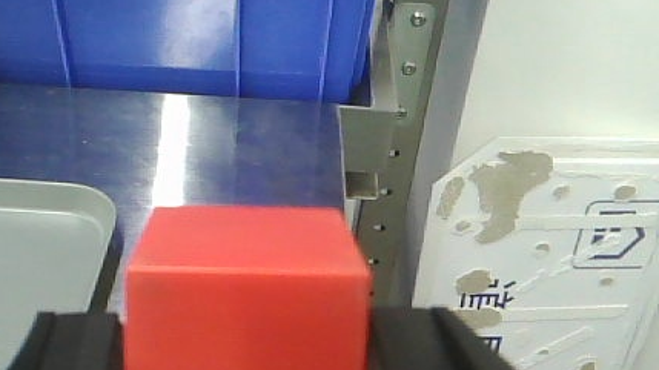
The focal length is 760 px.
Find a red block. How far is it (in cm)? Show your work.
Position in the image: (246, 297)
Endpoints: (124, 343), (364, 351)
Span in pixels = √((364 − 124)² + (351 − 343)²) = 240 px
Real span ≈ 3.2 cm
Distance = focal length × real span / span in pixels = 760 × 3.2 / 240 = 10.1 cm
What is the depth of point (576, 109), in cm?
80.4
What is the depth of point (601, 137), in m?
0.816
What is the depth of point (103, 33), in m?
0.563
